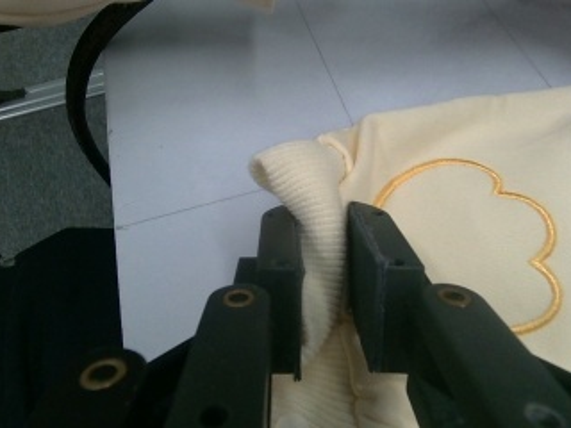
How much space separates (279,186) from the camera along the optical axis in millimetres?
96

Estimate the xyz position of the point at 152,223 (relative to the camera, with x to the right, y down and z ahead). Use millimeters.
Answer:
(-53, 4, 156)

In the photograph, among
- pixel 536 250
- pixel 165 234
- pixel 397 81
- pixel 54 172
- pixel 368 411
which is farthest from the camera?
pixel 54 172

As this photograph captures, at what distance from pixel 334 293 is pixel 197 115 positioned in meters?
0.119

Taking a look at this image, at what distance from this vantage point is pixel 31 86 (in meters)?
1.101

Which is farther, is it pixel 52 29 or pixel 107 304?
pixel 52 29

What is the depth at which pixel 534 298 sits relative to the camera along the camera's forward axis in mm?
104

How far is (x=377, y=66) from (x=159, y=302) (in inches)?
5.69

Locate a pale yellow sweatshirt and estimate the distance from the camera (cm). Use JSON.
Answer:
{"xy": [482, 170], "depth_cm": 13.0}

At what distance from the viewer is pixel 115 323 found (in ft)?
0.713

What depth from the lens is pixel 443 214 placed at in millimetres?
120

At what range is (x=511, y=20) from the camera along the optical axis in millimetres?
196

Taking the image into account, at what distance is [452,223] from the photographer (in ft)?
0.388

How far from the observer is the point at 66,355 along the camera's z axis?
20.7 centimetres

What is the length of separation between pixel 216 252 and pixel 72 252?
14.6cm

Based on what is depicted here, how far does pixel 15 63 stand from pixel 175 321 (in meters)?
1.362

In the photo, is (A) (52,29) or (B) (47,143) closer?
(B) (47,143)

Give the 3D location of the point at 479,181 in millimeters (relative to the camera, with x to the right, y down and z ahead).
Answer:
(64, -11, 127)
